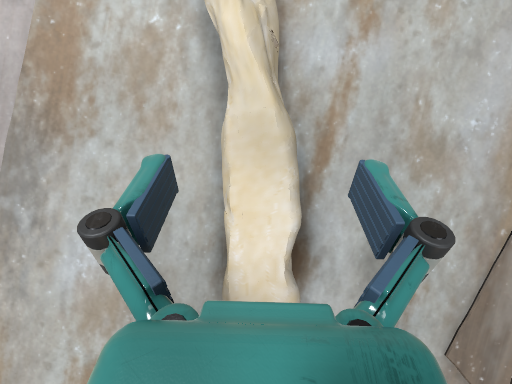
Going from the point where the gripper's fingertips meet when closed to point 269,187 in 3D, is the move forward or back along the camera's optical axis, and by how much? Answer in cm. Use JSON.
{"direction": "forward", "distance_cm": 2.7}

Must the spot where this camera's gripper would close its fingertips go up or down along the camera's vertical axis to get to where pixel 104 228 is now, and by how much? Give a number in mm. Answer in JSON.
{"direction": "down", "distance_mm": 22}

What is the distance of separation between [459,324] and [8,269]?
14.65 inches

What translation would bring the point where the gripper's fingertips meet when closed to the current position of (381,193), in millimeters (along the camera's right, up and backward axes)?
(50, -10, 29)

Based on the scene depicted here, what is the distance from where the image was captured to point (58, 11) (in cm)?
19.3

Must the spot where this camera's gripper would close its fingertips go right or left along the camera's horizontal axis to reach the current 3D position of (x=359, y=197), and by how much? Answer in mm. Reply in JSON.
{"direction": "right", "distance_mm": 48}

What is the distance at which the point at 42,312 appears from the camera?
20.6 centimetres

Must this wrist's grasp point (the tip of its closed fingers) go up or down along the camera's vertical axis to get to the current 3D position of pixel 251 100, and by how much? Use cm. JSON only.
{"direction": "up", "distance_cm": 4.8}

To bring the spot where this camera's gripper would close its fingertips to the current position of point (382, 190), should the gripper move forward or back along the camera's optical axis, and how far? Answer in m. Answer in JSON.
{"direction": "back", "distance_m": 0.027}

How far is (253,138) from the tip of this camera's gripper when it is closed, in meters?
0.036

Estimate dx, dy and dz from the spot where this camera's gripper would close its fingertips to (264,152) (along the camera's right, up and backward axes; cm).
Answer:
(0.1, 1.6, -2.5)

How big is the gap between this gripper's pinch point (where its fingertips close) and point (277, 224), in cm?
4.1

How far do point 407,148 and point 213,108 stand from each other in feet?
0.514

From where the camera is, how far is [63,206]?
0.201 metres

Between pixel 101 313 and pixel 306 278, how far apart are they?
0.561ft

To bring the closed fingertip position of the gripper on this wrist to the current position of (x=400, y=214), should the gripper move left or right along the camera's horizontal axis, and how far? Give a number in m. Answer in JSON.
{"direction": "right", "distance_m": 0.054}

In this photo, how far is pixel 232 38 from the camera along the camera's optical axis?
0.494 feet

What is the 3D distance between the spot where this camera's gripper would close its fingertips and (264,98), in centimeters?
5.2

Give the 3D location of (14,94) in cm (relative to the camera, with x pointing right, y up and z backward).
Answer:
(-20.0, 8.1, -20.6)

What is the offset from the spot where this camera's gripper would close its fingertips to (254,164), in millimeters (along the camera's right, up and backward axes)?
(-5, 9, -27)
